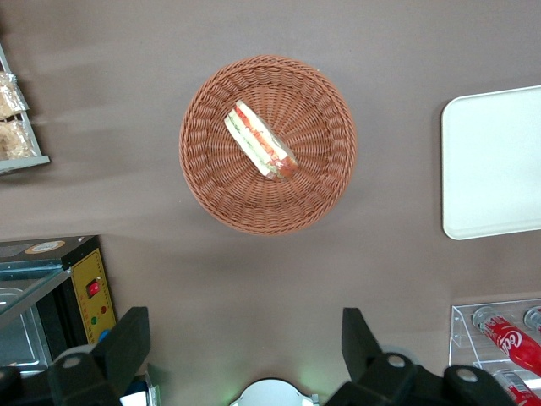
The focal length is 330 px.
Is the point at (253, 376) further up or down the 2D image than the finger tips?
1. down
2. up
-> 1.
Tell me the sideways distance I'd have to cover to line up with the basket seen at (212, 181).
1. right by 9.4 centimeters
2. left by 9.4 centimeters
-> 2.
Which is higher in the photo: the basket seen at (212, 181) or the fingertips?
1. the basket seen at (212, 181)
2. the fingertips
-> 1.
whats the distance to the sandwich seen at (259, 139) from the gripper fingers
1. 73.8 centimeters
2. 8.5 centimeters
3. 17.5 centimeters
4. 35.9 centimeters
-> 4.
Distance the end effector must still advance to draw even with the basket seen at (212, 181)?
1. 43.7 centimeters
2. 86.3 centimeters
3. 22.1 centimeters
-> 1.
